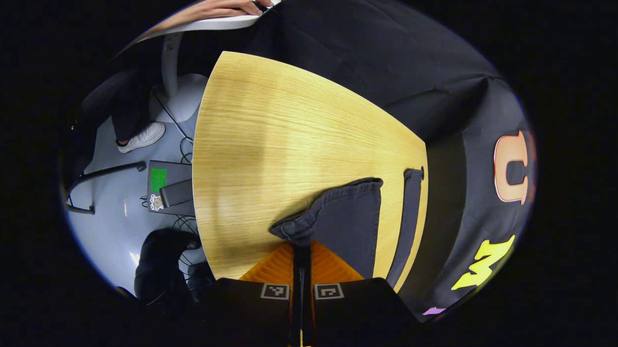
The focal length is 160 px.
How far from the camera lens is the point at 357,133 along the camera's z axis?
212 mm

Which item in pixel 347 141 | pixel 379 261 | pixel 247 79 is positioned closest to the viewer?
pixel 247 79

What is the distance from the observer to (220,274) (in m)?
0.097

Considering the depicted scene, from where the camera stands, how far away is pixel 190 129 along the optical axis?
2.037 feet

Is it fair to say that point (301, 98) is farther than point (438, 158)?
No

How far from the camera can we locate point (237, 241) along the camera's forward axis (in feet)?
0.363

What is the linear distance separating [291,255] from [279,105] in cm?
15.3

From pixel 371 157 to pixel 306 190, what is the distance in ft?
0.443

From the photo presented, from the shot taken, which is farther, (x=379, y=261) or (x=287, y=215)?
(x=379, y=261)

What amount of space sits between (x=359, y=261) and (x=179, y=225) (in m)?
0.854

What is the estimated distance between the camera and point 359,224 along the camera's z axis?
0.196 meters

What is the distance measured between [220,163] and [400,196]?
346 millimetres

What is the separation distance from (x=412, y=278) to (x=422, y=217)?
396mm

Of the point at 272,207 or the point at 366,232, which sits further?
the point at 366,232

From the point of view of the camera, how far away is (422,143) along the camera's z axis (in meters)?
0.520

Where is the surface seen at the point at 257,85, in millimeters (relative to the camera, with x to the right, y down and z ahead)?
(-48, -96, 126)

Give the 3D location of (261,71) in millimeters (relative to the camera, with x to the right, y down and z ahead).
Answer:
(-47, -119, 127)

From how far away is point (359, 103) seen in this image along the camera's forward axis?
8.82 inches

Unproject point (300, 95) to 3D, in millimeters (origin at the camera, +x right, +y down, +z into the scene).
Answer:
(-8, -98, 156)

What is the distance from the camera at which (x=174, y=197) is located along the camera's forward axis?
0.291 metres

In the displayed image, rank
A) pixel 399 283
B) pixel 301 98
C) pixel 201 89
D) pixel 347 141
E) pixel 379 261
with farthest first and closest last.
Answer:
pixel 201 89, pixel 399 283, pixel 379 261, pixel 347 141, pixel 301 98

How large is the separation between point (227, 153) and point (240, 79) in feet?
0.272

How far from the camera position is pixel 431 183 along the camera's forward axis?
54.8 centimetres
